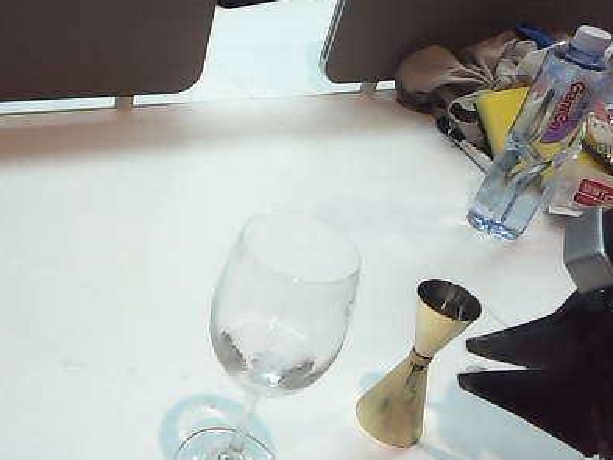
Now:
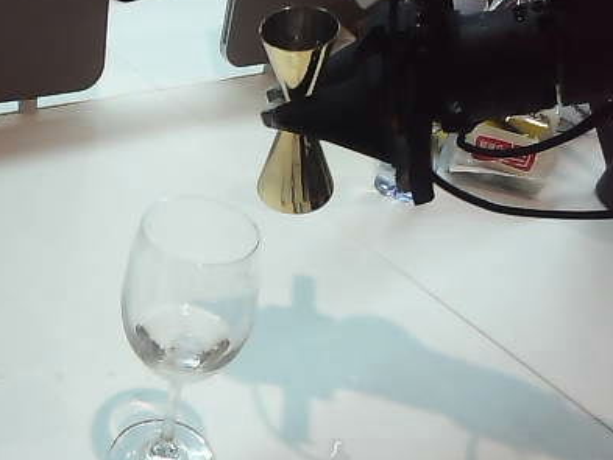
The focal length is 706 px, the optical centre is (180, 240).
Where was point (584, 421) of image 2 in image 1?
out of view
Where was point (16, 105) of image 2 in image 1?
[113, 100]
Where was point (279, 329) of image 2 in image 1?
[357, 354]
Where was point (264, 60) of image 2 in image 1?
[363, 78]
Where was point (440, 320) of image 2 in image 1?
hidden
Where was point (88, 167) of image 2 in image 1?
[177, 169]
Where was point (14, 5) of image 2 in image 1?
[124, 3]
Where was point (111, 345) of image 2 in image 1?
[186, 348]
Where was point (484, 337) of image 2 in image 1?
hidden
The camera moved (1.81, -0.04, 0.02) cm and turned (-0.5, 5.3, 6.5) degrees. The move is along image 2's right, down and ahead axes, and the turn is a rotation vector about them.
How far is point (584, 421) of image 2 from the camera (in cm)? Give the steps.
Match in image 1: out of view, so can't triangulate
Estimated depth ≈ 58.0 cm
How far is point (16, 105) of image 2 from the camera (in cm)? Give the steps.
Match in image 1: (113, 100)
Lens distortion: small
Without the rotation = (113, 100) rotated by (0.5, -5.3, -6.5) degrees = (30, 104)
Disparity in x = 30 − 16 = 14 px
Pixels from centre = 30 − 180 = -150 px
Depth = (focal length × move right − pixels from centre × move ahead) ÷ disparity = (706 × 1.81 − (-150) × 0.02) ÷ 14 = (1277.86 − (-3)) ÷ 14 = 1280.86 ÷ 14 = 91.5 cm
